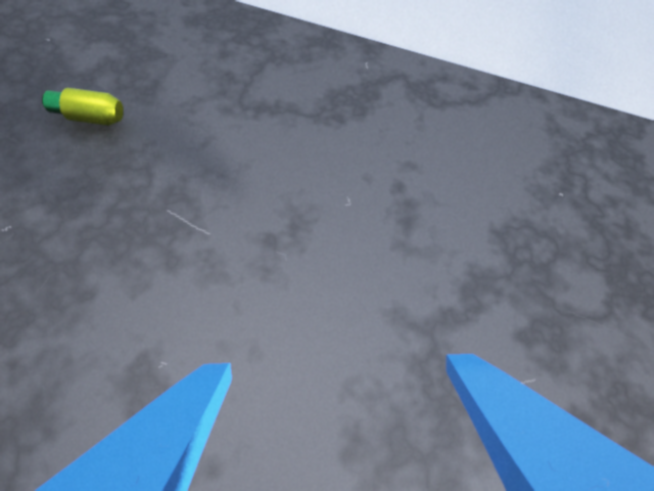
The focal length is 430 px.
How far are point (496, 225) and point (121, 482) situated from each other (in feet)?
0.81

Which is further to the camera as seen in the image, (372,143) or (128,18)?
(128,18)

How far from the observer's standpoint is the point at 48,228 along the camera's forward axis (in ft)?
0.79

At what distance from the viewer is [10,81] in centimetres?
29.0

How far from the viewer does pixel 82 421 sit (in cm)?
19.4

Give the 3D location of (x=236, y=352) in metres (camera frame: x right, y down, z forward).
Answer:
(-0.045, 0.053, 0.216)

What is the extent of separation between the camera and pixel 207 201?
0.26m

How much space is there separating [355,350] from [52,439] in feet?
0.47

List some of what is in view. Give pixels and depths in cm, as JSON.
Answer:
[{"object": "plug", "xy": [84, 105], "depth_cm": 26.3}]

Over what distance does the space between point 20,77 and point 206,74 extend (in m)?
0.12

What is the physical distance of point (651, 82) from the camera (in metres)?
1.40

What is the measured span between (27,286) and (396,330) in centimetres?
19.3

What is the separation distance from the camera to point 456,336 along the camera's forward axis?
0.23 m

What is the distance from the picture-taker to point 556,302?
24.8 cm

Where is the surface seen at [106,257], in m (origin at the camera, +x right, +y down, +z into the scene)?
(-0.119, 0.006, 0.235)

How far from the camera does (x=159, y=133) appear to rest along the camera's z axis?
0.28m

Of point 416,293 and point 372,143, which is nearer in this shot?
point 416,293
